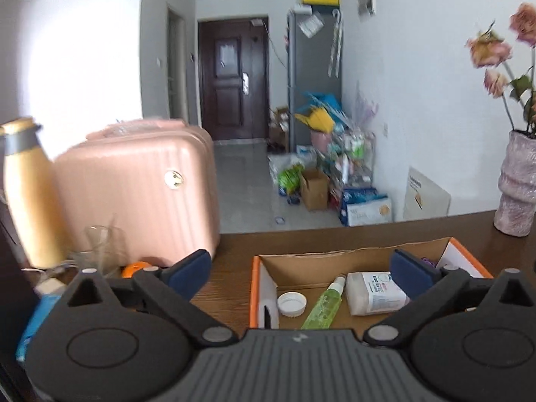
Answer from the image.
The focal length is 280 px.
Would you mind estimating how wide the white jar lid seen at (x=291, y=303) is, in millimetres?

About 42 mm

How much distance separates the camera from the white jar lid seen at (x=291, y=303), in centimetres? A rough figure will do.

About 38 cm

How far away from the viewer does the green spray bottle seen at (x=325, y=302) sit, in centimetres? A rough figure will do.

About 36 cm

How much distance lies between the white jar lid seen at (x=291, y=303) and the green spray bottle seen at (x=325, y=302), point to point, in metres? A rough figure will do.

About 0.05 m

